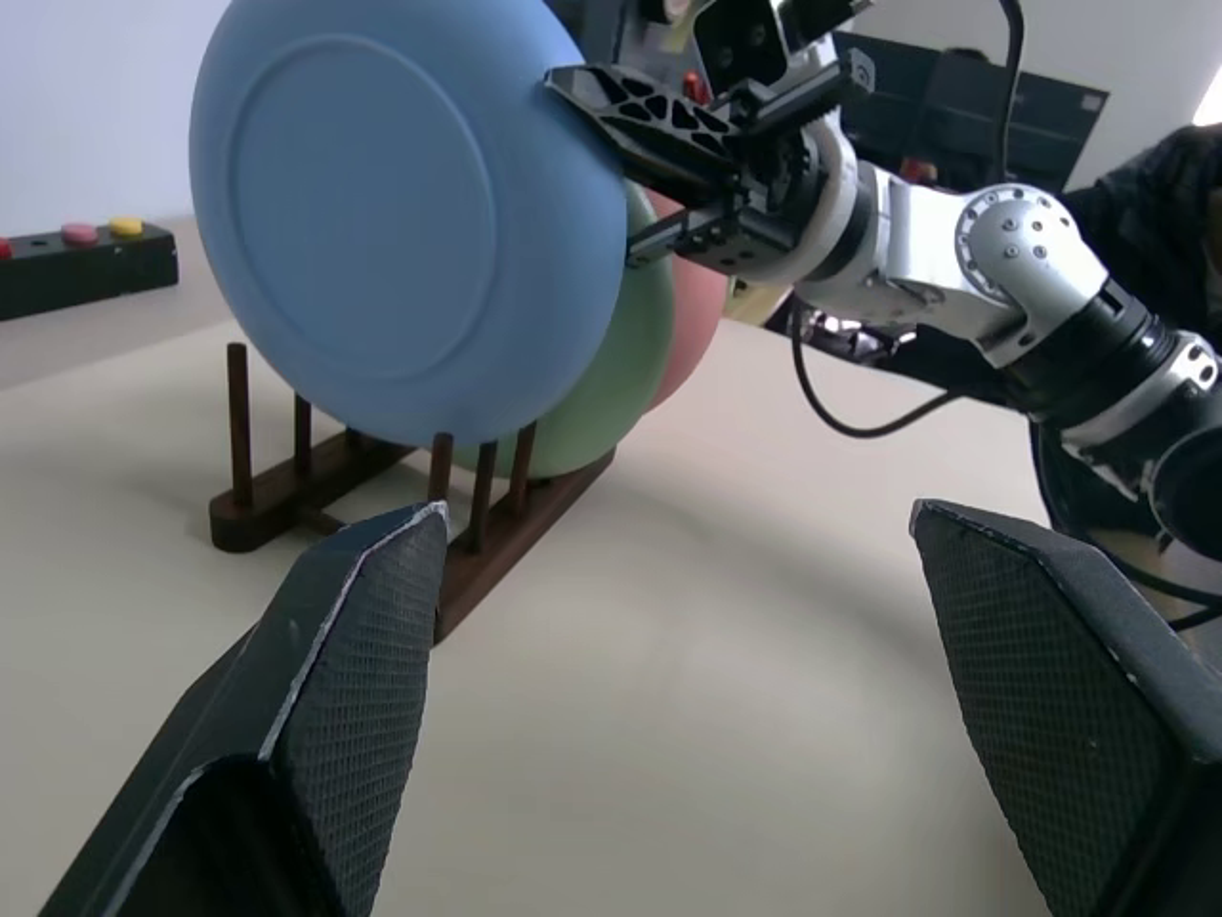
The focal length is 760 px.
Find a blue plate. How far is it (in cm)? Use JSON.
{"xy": [413, 224], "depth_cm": 24.7}
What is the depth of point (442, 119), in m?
0.230
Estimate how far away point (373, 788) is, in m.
0.073
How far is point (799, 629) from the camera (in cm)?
36.6
